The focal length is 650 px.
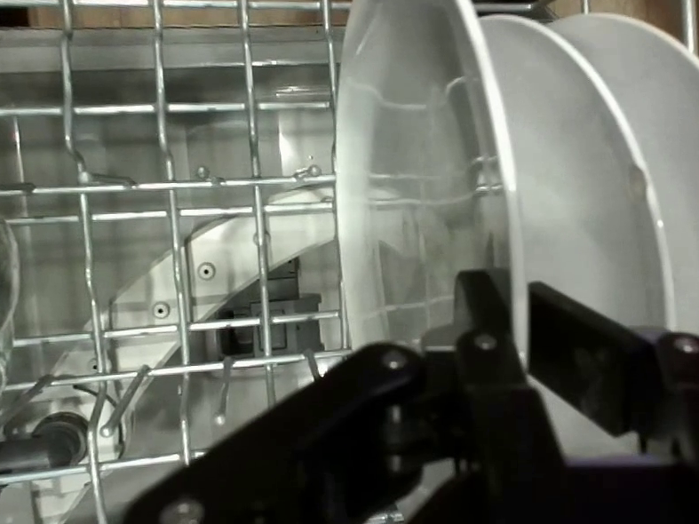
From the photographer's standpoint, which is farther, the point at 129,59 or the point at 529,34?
the point at 129,59

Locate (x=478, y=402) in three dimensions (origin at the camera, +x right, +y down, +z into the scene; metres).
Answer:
(0.020, 0.022, 0.099)

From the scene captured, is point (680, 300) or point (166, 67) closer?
point (680, 300)

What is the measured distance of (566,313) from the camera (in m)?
0.142

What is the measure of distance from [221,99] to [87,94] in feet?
0.447

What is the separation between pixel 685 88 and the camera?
0.622 ft

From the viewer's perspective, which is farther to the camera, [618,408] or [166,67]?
[166,67]

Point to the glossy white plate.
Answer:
(420, 138)

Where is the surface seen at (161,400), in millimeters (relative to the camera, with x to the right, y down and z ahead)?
(-100, 74, 355)

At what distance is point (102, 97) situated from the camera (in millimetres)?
703

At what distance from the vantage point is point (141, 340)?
1.164 feet

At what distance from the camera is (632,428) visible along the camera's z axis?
10.1 centimetres

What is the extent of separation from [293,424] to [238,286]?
26.6cm

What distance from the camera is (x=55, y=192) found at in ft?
1.046

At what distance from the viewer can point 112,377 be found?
0.332 meters

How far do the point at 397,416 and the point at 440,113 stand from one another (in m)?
0.108

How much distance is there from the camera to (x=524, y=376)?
0.111 m

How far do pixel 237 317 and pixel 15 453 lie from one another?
0.121 m
